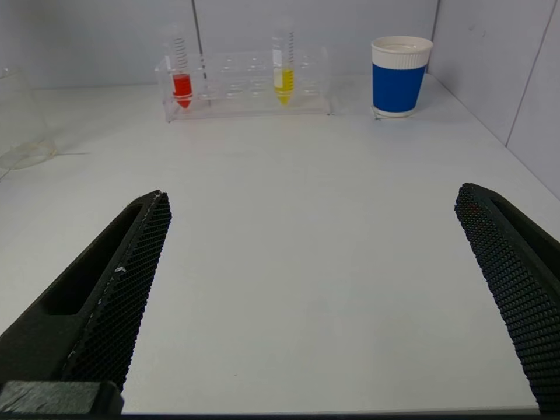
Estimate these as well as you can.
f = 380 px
The distance between the lens and the surface at <150, 228> is 4.3 in.
From the camera's viewpoint, the closer of the surface at <428, 262> and the surface at <231, 192> is the surface at <428, 262>.
The segment joining the surface at <177, 45> and the surface at <250, 241> has a length of 12.4 in.
As for the surface at <250, 241> and the surface at <507, 373>, the farther away is the surface at <250, 241>.
Seen from the camera, of the surface at <265, 189> and the surface at <177, 45> the further one is the surface at <177, 45>.
